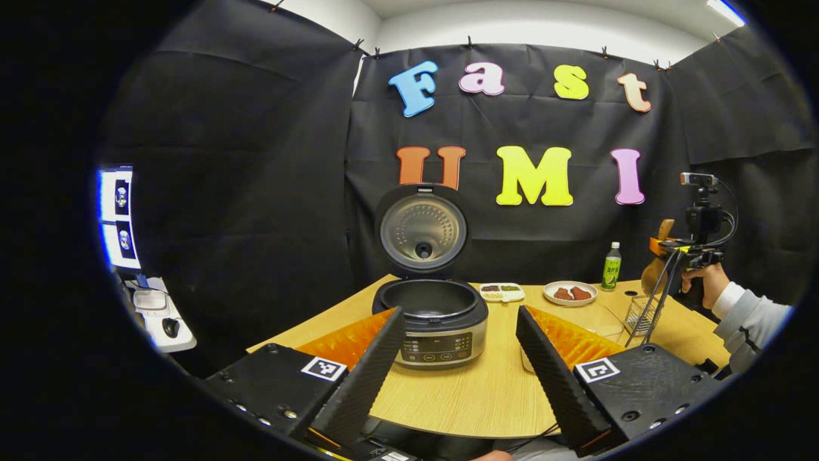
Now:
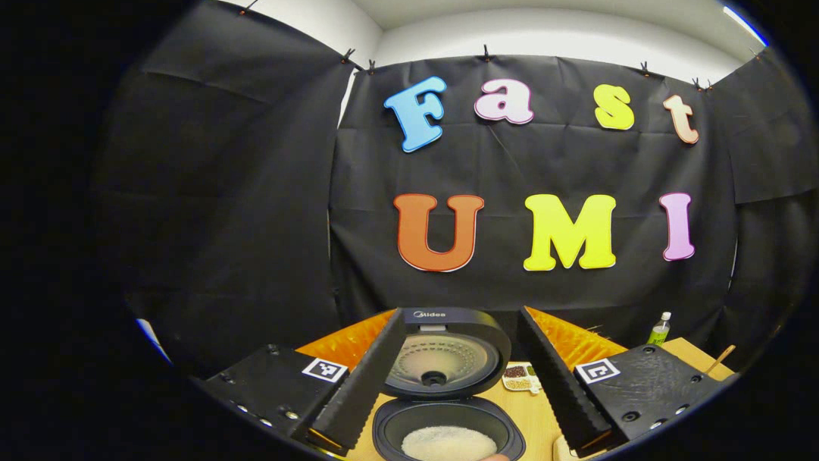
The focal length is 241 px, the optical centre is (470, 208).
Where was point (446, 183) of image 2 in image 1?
[437, 139]
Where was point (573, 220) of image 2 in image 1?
[536, 166]
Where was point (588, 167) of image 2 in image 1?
[547, 127]
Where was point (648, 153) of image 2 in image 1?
[601, 117]
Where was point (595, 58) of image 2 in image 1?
[560, 44]
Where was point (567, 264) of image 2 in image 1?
[532, 200]
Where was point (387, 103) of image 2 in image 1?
[391, 81]
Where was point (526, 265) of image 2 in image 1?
[498, 200]
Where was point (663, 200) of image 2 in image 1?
[613, 154]
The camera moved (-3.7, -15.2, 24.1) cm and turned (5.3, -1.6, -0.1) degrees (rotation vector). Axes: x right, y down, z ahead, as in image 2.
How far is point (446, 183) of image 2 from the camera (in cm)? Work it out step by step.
Same point in image 1: (437, 139)
Lens distortion: too large to triangulate
Depth by eye ≈ 80.7 cm
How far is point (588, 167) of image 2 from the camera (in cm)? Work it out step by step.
Same point in image 1: (547, 127)
Lens distortion: too large to triangulate
Depth by eye ≈ 73.6 cm
